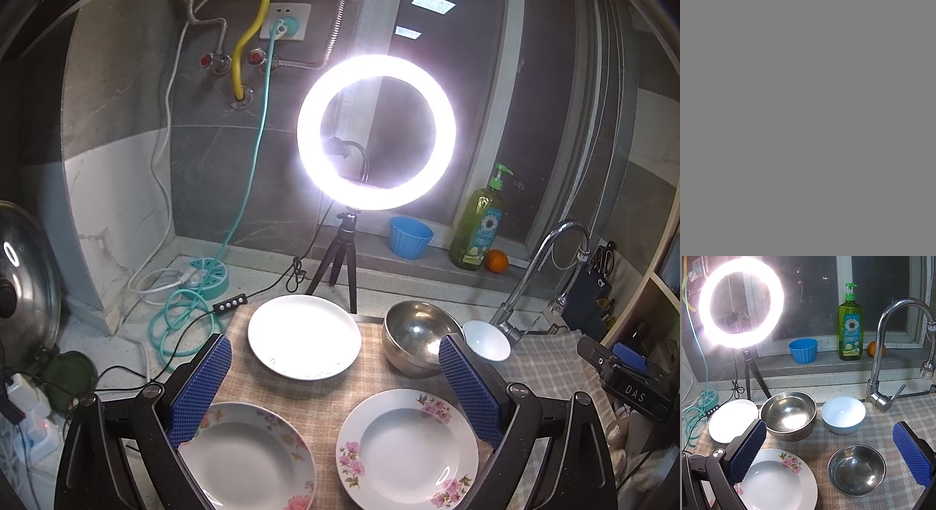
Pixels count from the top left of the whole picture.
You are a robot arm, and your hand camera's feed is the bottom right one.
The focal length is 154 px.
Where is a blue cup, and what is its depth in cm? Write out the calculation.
Location: (803, 350)
Opposite edges: (789, 351), (817, 351)
Size in pixels = 817 - 789 = 28 px
Actual size ≈ 10.2 cm
Distance from the camera = focal length * actual size / size in pixels = 154 * 10.2 / 28 = 56.1 cm
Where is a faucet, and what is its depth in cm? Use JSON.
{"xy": [876, 363], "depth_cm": 39.1}
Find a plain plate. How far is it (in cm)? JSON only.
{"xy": [731, 419], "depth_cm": 41.3}
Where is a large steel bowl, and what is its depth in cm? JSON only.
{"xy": [789, 413], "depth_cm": 40.1}
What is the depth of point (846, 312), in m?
0.47
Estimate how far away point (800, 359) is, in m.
0.56
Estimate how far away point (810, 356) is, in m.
0.56
